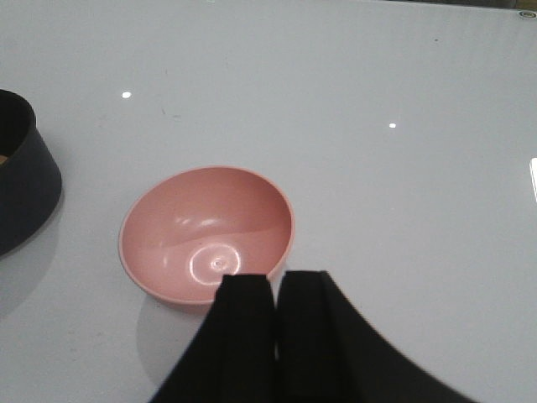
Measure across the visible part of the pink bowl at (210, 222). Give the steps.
Real size ≈ 13.0 cm
Opposite edges: (125, 268), (286, 199)
Apparent size = √((286 - 125)² + (268 - 199)²) = 175 px
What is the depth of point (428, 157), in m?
0.452
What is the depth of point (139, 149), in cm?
47.8
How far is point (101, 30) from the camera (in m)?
0.697
